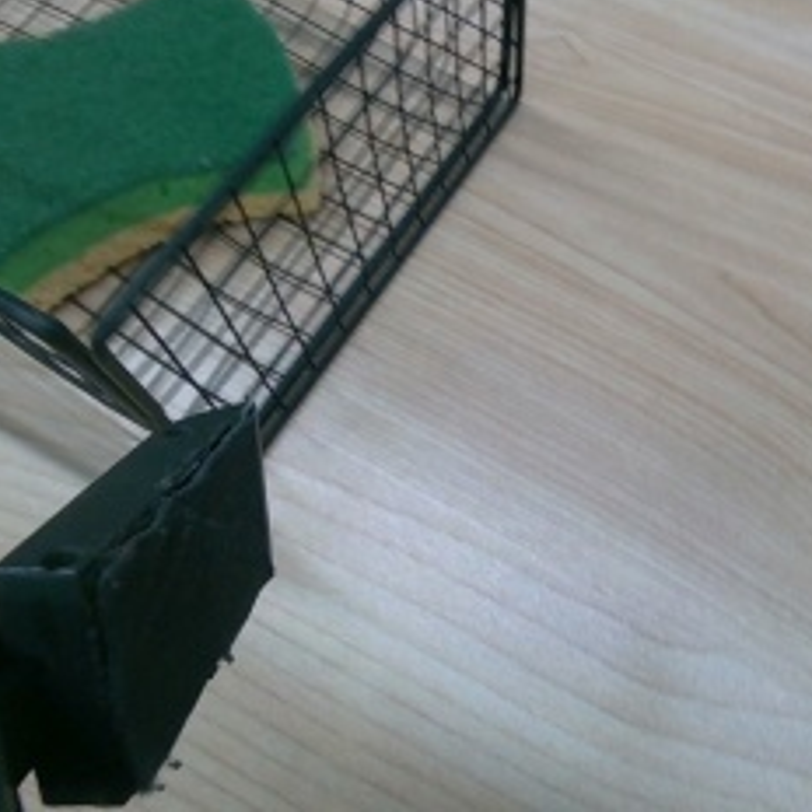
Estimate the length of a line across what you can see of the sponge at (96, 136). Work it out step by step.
Actual span ~ 6.5 cm
Opposite edges: (66, 30), (132, 258)
Apparent span = sqrt((132 - 66)**2 + (258 - 30)**2) = 237 px
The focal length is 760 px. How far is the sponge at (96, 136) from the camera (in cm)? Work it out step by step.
Distance = focal length * actual span / apparent span = 760 * 6.5 / 237 = 20.8 cm
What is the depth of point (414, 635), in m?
0.171
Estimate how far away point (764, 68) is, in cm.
24.3
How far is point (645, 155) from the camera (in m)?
0.228
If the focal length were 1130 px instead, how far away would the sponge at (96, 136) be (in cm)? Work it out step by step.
Distance = focal length * actual span / apparent span = 1130 * 6.5 / 237 = 31.0 cm
